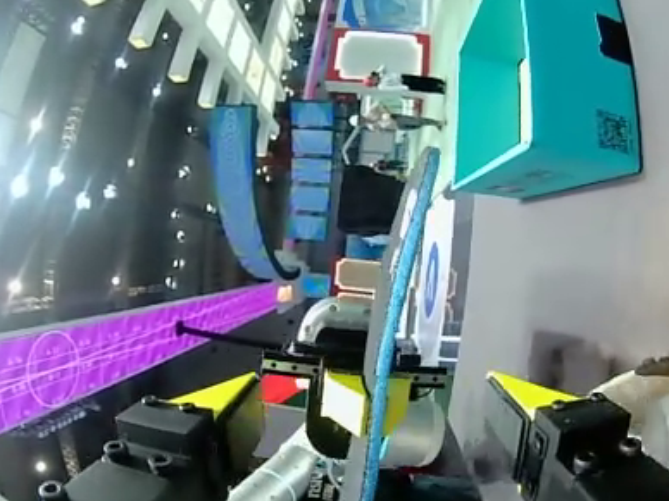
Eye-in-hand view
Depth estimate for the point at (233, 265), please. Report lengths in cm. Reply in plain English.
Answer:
923 cm from the camera.
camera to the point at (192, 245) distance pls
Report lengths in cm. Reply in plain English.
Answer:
822 cm.
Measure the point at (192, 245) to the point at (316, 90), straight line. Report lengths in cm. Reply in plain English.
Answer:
~469 cm
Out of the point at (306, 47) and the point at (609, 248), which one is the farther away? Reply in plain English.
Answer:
The farther one is the point at (306, 47).
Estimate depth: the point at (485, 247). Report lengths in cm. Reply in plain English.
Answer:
Depth: 85 cm.
